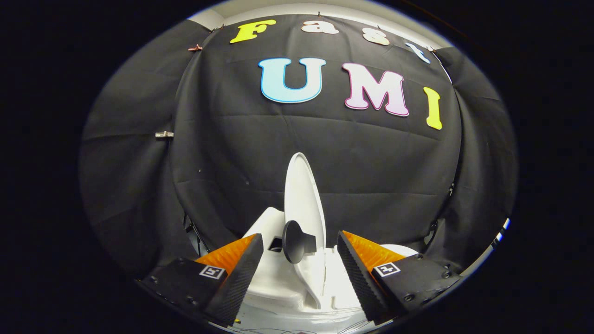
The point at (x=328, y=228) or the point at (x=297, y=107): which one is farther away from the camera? the point at (x=328, y=228)
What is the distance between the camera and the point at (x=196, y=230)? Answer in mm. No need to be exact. 753 millimeters
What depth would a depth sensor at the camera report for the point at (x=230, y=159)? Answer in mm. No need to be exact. 667 millimeters
